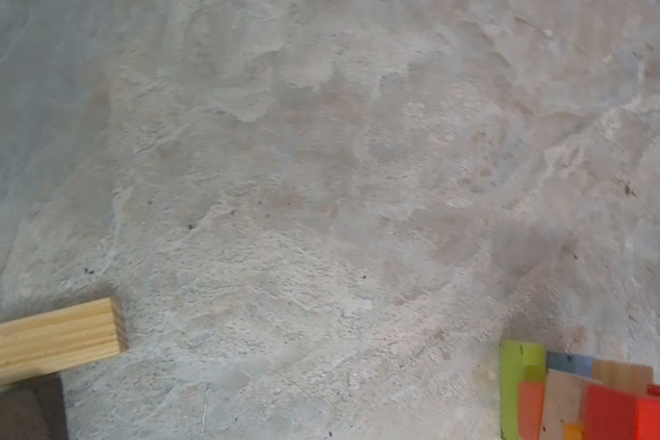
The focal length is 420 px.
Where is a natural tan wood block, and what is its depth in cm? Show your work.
Pixel: (57, 340)
Endpoints: (47, 313), (61, 370)
Span in pixels = sqrt((61 - 47)^2 + (370 - 313)^2) = 59 px
Real span ≈ 2.9 cm
Distance from the camera = focal length * real span / span in pixels = 420 * 2.9 / 59 = 20.6 cm
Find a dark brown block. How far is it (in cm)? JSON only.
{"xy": [20, 422], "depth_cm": 20.4}
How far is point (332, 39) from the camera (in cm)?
29.0
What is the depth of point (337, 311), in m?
0.264
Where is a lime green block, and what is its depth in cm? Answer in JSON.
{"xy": [524, 356], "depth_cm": 25.5}
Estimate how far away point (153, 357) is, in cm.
23.9
